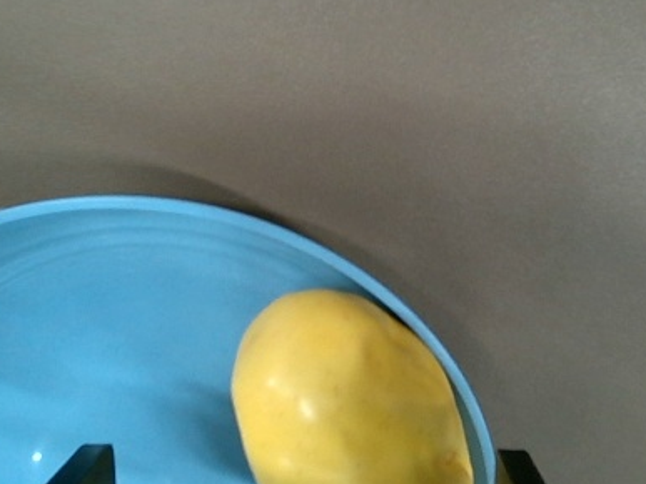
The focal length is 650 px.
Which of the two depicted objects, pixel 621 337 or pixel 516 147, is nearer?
pixel 516 147

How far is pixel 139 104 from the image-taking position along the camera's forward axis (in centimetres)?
17.5

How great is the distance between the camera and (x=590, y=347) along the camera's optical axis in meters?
0.202

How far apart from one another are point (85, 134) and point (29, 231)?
0.097 feet

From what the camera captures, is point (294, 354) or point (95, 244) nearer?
point (294, 354)

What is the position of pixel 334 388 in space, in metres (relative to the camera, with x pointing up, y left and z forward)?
(-0.034, -0.003, 0.150)

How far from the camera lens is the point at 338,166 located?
0.181 metres

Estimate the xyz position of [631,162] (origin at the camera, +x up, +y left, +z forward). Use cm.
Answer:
(2.3, -9.0, 18.2)

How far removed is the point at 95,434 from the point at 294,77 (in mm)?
124

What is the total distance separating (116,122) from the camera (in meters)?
0.176

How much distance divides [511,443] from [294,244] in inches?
4.16

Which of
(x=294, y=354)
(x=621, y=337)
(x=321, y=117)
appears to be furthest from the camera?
(x=621, y=337)

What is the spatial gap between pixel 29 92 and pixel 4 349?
7.4 centimetres

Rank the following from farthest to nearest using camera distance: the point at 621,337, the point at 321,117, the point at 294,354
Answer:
the point at 621,337
the point at 321,117
the point at 294,354

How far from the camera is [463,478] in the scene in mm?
164

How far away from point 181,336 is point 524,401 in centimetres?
11.1

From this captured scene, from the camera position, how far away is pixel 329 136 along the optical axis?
0.178m

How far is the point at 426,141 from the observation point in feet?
0.589

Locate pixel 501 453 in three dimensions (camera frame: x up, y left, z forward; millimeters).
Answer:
(-46, -39, 140)

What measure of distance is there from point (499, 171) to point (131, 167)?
10.4cm

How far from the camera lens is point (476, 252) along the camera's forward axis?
0.624 ft

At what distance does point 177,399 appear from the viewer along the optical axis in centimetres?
19.9

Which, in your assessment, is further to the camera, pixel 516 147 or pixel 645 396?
pixel 645 396
